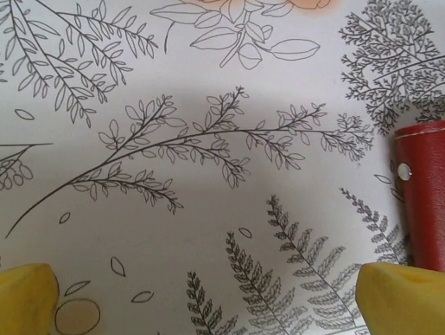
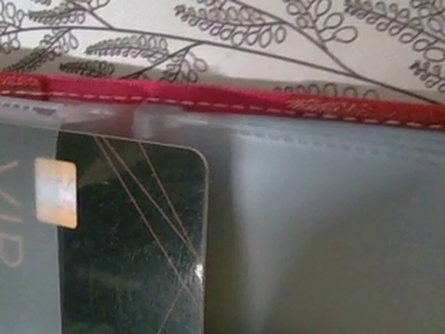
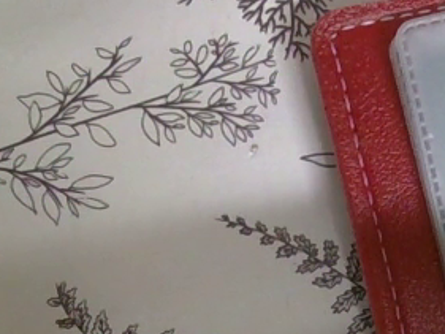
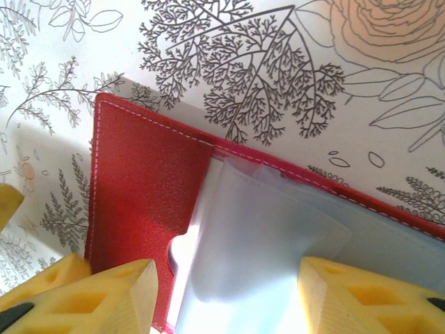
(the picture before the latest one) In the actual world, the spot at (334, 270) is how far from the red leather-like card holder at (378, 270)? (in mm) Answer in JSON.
{"value_mm": 8}
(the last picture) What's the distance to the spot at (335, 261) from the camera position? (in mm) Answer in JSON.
{"value_mm": 89}
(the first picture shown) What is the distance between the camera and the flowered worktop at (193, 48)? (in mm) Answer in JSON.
{"value_mm": 116}
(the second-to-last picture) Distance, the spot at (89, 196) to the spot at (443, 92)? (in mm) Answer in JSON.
{"value_mm": 58}
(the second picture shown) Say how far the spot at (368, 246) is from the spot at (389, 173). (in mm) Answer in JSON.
{"value_mm": 12}
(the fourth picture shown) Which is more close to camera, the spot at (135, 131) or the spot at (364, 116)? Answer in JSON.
{"value": "spot at (364, 116)"}
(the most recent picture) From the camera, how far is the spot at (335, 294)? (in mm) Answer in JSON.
{"value_mm": 65}
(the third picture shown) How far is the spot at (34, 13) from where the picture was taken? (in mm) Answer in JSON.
{"value_mm": 103}
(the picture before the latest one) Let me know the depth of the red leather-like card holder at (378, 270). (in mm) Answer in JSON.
{"value_mm": 92}
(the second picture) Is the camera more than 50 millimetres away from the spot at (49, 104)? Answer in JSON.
{"value": true}
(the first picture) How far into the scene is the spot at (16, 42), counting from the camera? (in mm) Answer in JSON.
{"value_mm": 101}
